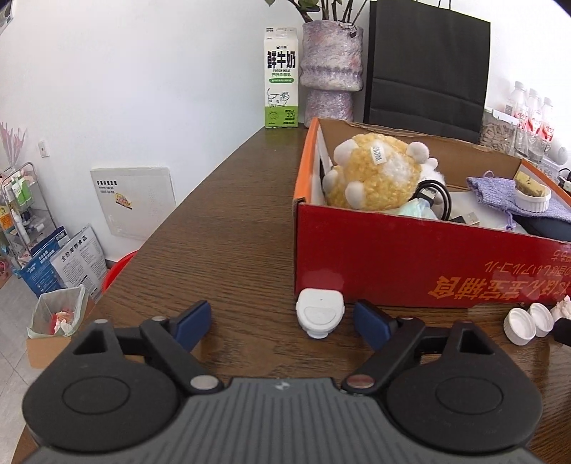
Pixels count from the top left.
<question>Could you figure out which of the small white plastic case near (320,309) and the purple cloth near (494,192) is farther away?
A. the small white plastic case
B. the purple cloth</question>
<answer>B</answer>
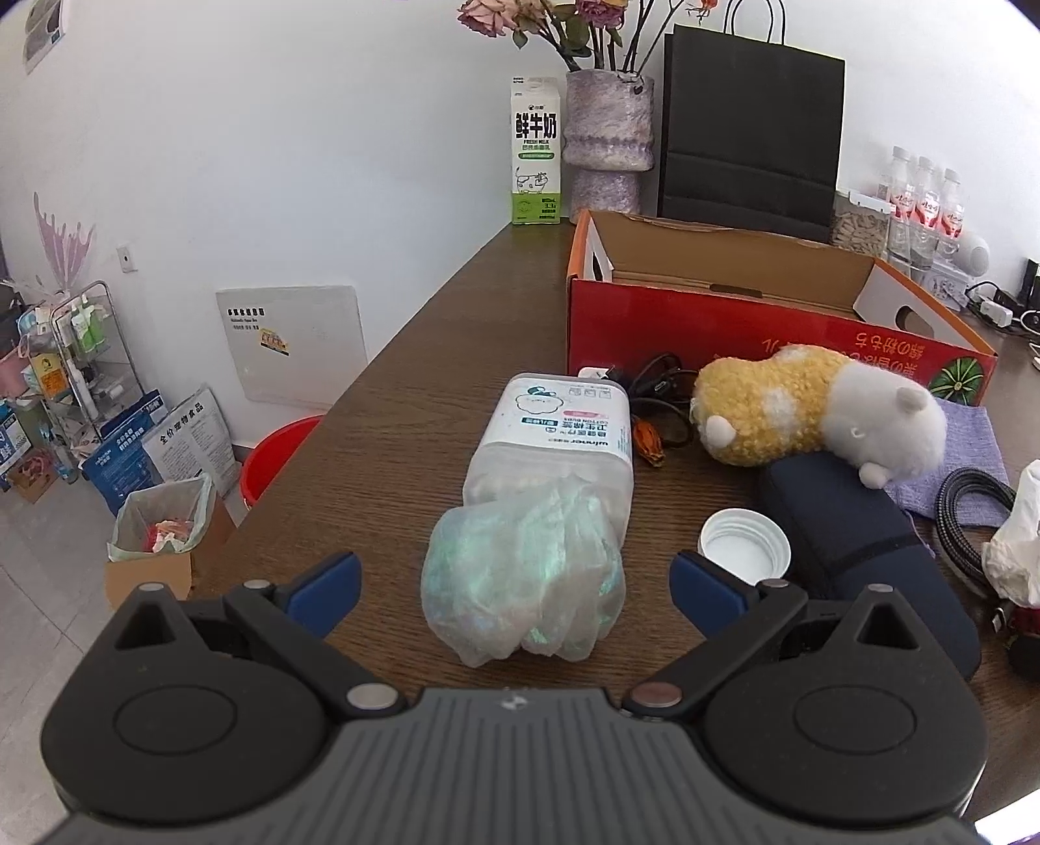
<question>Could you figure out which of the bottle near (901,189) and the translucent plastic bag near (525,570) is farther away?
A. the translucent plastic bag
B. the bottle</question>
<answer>B</answer>
